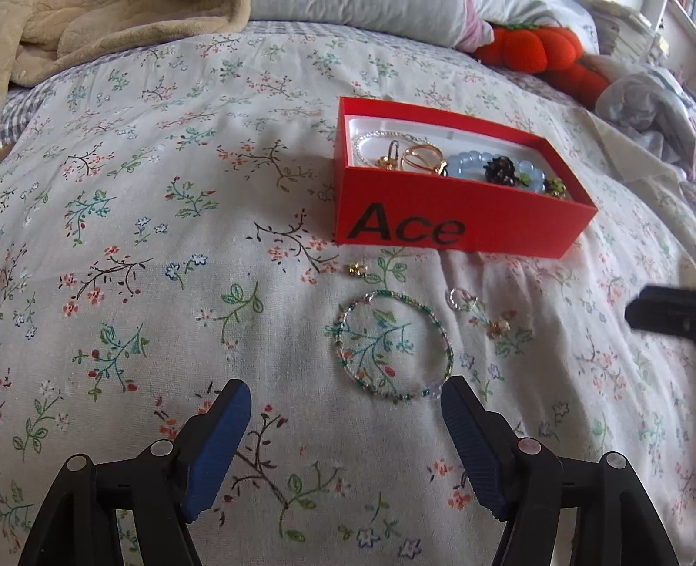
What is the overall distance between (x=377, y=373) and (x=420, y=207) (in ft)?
0.305

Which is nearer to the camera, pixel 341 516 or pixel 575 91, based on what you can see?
pixel 341 516

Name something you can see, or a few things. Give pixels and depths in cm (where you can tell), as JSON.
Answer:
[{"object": "red box", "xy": [457, 227], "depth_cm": 18.5}, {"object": "small ring", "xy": [462, 299]}, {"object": "bedspread", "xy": [152, 261], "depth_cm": 15.3}]

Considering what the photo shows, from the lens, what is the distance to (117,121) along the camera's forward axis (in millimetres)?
250

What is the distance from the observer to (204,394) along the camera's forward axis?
0.125 metres

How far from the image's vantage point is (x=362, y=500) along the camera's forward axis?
4.25 inches

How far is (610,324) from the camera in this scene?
0.612 ft

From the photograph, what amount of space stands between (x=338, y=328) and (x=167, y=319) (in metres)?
0.086

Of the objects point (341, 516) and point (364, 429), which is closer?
point (341, 516)

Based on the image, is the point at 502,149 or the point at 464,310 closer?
the point at 464,310

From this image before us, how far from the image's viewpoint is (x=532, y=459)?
6.3 cm

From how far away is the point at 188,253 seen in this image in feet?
0.529

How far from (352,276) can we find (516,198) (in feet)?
0.353

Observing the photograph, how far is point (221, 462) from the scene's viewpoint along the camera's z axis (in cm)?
7.9

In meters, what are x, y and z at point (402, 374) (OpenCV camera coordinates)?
(0.026, 0.039, 0.148)

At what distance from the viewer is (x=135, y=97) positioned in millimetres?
308

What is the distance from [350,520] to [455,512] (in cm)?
4.5

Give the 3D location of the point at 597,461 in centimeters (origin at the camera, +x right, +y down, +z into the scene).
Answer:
(13.3, 9.0, 11.4)
